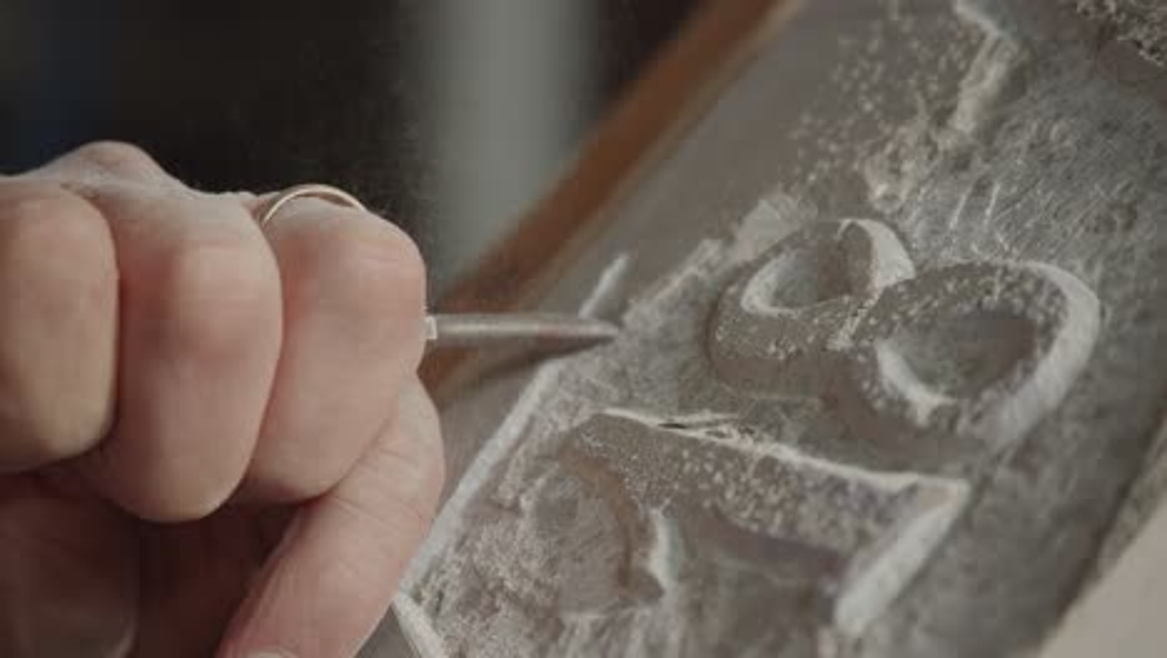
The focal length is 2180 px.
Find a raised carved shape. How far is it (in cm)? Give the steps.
Pixel: (903, 340)
Edges: (714, 315), (1083, 365)
Apparent size = √((1083 − 714)² + (365 − 315)²) = 372 px
True size ≈ 5.9 cm
Distance from the camera = focal length × true size / apparent size = 2180 × 5.9 / 372 = 34.6 cm
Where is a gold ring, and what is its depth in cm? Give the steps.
Pixel: (307, 193)
Edges: (265, 205), (355, 198)
Apparent size = √((355 − 265)² + (205 − 198)²) = 90 px
True size ≈ 1.4 cm
Distance from the camera = focal length × true size / apparent size = 2180 × 1.4 / 90 = 33.9 cm
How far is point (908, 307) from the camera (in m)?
0.352
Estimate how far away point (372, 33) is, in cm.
41.6
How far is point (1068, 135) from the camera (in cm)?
37.7
